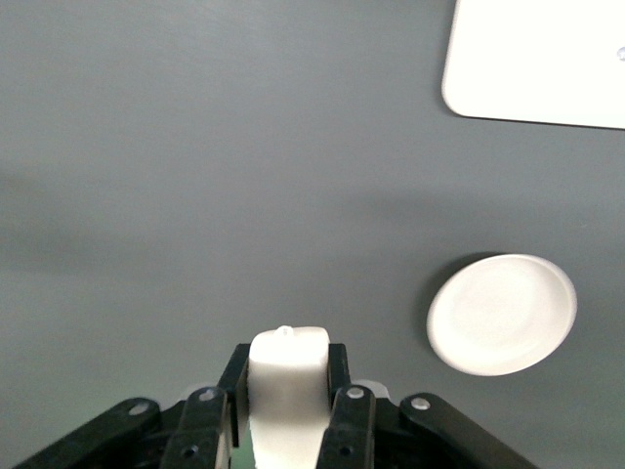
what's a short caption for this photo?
gripper holding a white object over a grey surface
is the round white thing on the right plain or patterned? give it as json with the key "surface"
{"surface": "plain"}
In this picture, how far from the camera is the point located at (285, 376) in centimetres?
13.8
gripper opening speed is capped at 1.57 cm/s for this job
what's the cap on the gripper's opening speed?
1.57 cm/s
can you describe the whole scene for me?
a black gripper at the bottom edge has a pale, rounded white object between its fingers. below it is a mostly bare grey surface, with a round white dish-like thing on the right and part of a white, round-cornered object in the top right.
